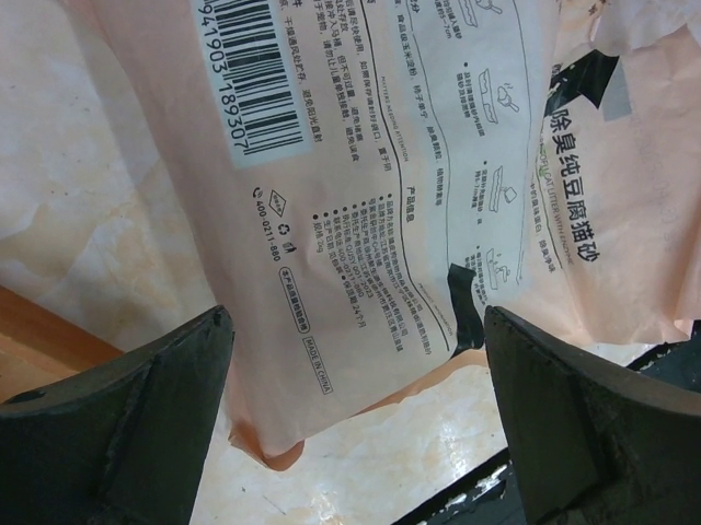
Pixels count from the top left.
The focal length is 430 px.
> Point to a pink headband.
Pink headband not visible.
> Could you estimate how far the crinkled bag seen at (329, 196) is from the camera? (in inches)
~6.8 inches.
